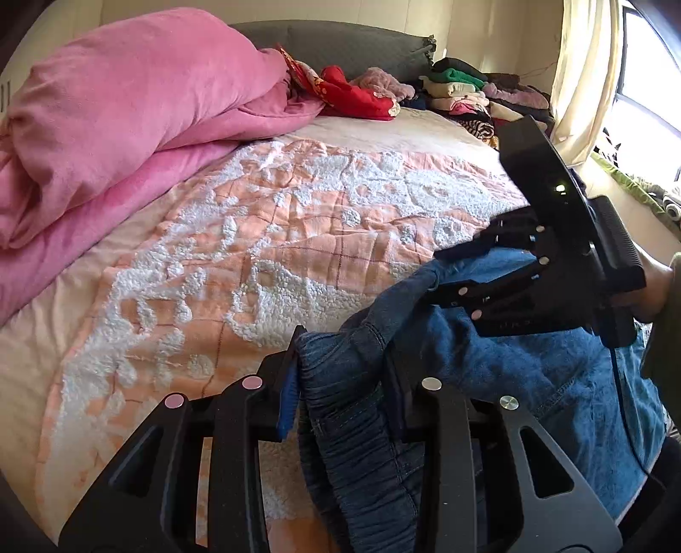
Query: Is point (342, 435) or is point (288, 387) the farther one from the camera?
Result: Point (342, 435)
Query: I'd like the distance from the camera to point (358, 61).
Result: 137.9 centimeters
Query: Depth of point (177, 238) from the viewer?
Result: 23.0 centimeters
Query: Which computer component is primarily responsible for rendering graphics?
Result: The graphics processing unit (GPU).
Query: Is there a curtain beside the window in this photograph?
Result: Yes, there is.
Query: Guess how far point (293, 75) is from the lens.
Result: 79.6 centimeters
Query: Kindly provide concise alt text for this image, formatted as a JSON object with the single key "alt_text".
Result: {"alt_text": "Black grippers handling a blue denim garment on a bed with a patterned cover and a pink blanket."}
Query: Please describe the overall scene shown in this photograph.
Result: The photograph shows a bed covered with a peach and white patterned cloth, with a pink blanket bunched up on the left and a stack of folded clothes near the window. In the foreground, black gripper jaws are at a blue denim garment, while a second black device is held by a person on the right.
